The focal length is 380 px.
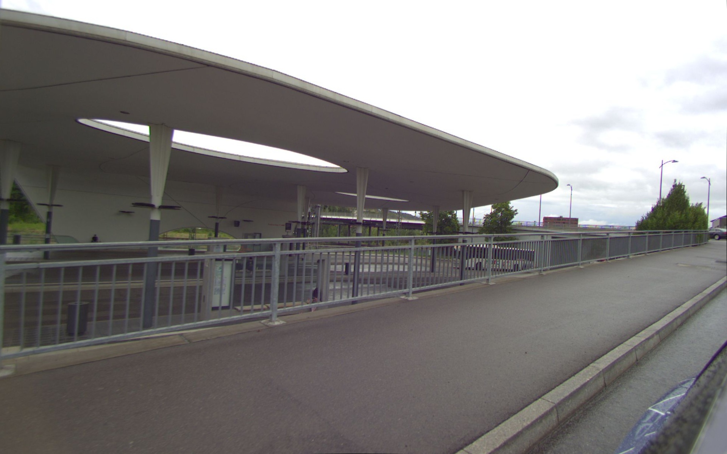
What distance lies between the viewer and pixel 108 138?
18.3m

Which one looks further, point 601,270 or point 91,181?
point 91,181

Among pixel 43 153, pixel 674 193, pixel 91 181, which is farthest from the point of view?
pixel 91 181

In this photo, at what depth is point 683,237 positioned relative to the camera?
66.2 feet

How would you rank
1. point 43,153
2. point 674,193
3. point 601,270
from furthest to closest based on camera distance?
point 674,193 > point 43,153 > point 601,270

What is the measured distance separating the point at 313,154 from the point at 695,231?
22.7 meters

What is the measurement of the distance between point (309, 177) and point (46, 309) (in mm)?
16106

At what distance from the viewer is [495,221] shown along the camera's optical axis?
201 ft

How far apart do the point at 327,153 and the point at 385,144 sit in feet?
8.73

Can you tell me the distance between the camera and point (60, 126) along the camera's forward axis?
16204 mm

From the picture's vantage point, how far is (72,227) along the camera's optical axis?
36229 mm

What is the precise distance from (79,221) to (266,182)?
21.7m

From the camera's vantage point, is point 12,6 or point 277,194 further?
point 277,194

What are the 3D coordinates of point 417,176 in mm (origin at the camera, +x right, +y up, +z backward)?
(3270, 2478, -20726)

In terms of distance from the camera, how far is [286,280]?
2544 cm

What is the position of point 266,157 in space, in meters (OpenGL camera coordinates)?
(-5.92, 4.05, -24.20)

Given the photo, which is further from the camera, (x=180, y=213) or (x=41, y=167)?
(x=180, y=213)

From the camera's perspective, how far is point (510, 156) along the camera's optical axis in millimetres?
18172

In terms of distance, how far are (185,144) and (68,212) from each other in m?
23.7

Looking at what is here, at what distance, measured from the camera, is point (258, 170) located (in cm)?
2501

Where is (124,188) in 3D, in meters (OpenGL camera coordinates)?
(-23.96, 3.36, -38.41)

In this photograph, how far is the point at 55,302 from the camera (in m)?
15.6

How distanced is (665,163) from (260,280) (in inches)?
1850
